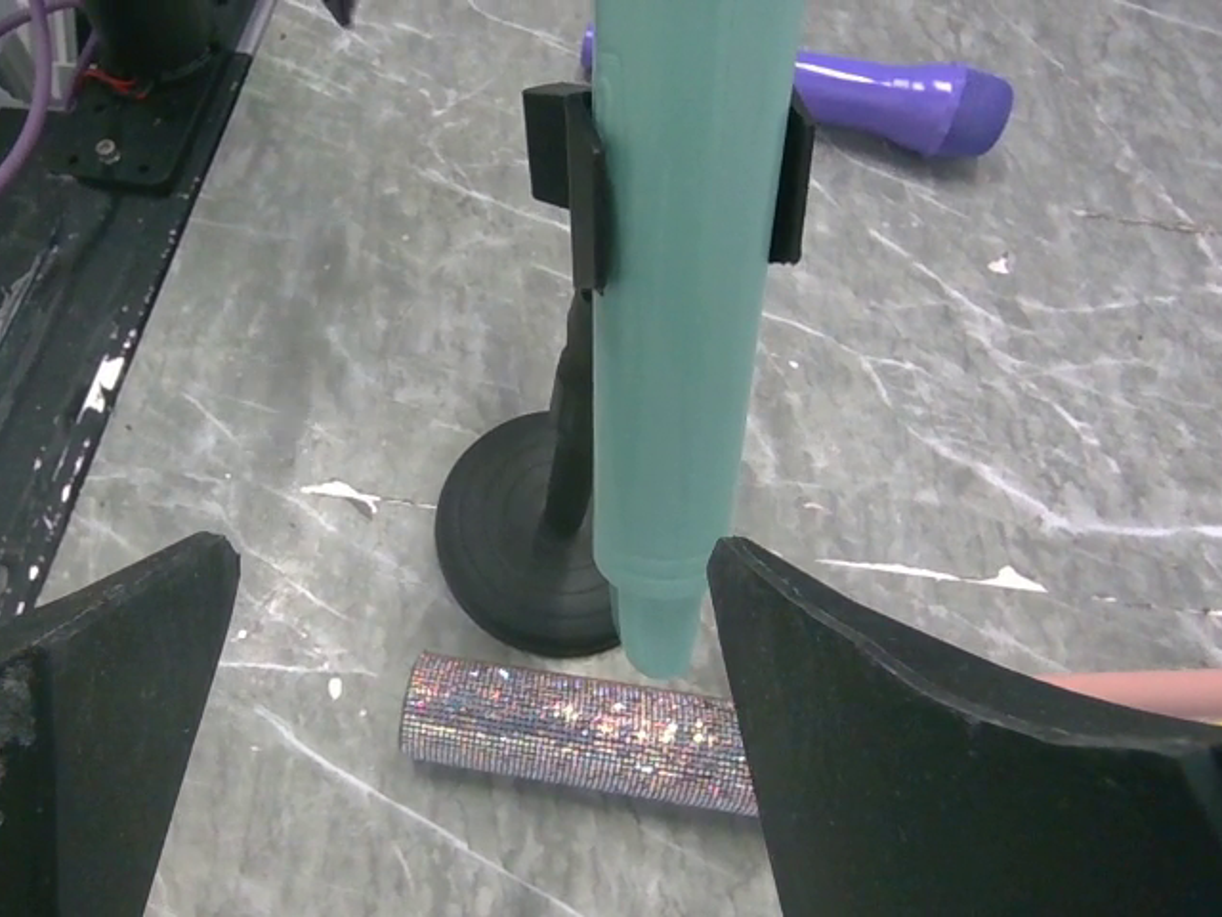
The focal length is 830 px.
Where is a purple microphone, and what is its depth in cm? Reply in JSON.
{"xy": [936, 106], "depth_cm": 43.6}
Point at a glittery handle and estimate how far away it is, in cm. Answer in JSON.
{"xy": [587, 734], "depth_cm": 29.6}
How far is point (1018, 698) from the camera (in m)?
0.078
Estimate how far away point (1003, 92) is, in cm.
43.5
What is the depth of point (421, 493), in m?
0.375
